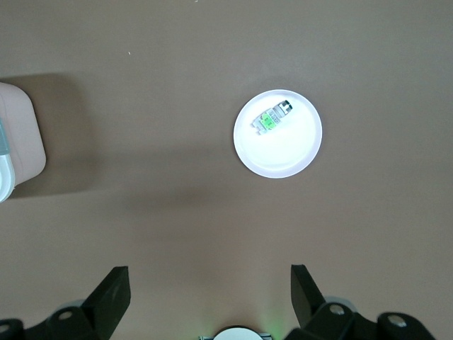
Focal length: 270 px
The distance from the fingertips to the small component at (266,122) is 43 centimetres.
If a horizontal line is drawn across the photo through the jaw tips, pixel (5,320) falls below it.
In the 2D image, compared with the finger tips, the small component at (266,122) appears higher.
